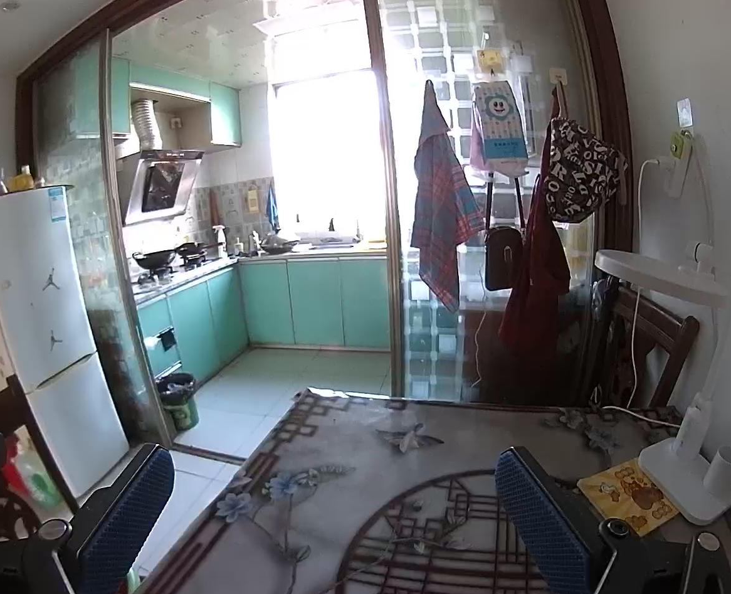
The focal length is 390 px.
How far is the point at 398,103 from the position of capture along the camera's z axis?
43.45 inches

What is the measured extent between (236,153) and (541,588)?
3.657m

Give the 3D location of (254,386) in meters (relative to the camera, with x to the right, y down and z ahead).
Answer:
(-0.747, 0.596, 2.470)

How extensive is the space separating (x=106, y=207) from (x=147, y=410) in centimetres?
108.2

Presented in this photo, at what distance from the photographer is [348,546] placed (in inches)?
17.29

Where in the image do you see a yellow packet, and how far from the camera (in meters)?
(631, 493), 0.447 meters

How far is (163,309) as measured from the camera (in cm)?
210.3

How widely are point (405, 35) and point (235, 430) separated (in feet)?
6.648

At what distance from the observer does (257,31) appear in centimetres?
194.2

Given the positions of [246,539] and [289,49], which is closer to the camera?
[246,539]

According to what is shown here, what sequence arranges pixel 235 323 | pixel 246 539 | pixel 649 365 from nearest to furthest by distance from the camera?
pixel 246 539
pixel 649 365
pixel 235 323

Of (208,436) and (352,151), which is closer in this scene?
(208,436)

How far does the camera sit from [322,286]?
2841mm

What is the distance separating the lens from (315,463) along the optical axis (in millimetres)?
616

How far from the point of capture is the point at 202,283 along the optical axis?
249.5 centimetres

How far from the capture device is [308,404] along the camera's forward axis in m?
0.811

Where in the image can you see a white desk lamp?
(691, 472)

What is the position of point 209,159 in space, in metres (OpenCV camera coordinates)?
(-1.460, -1.344, 3.307)

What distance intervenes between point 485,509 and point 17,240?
1.800m
